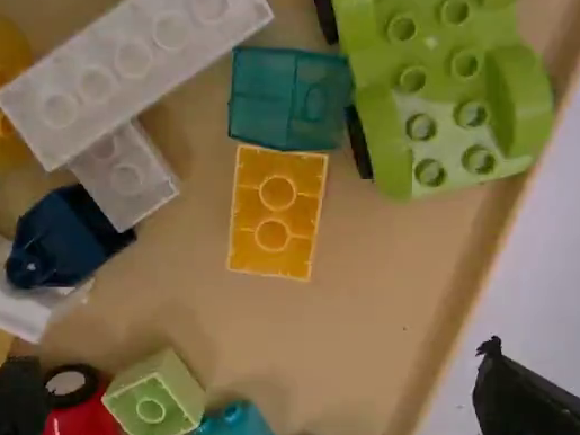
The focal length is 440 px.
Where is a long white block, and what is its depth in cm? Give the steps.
Pixel: (186, 18)
Edges: (107, 14), (164, 93)
Apparent size = sqrt((164 - 107)^2 + (93 - 14)^2) = 97 px
Real size ≈ 3.2 cm
Depth = focal length * real size / apparent size = 440 * 3.2 / 97 = 14.5 cm
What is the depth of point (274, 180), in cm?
15.9
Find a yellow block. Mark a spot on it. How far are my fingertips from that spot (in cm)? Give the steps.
Where the fingertips would meet: at (261, 379), depth ≈ 9.5 cm
Yellow block: at (278, 192), depth ≈ 16.0 cm
Ahead = object depth - fingertip depth = 16.0 - 9.5 = 6.5 cm
Right of the fingertips ≈ 0.6 cm
Down from the fingertips ≈ -4.4 cm
Total distance = sqrt(ahead^2 + right^2 + down^2) = sqrt(6.5^2 + 0.6^2 + (-4.4)^2) = 7.9 cm
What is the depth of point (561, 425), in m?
0.068
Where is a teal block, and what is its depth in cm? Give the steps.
Pixel: (291, 96)
Edges: (231, 95), (348, 104)
Apparent size = sqrt((348 - 231)^2 + (104 - 95)^2) = 117 px
Real size ≈ 4.2 cm
Depth = focal length * real size / apparent size = 440 * 4.2 / 117 = 15.8 cm
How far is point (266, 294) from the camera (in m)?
0.197
